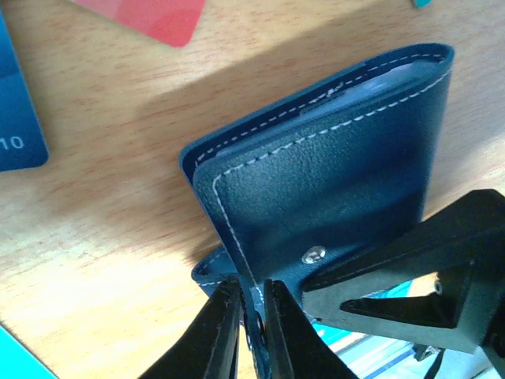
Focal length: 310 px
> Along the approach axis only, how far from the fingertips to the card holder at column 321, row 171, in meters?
0.007 meters
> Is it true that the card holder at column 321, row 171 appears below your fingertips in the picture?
no
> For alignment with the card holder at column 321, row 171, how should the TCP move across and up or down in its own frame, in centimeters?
right: 1.9 centimeters, up: 3.9 centimeters
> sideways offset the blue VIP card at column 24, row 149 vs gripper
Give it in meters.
left: 0.046 meters
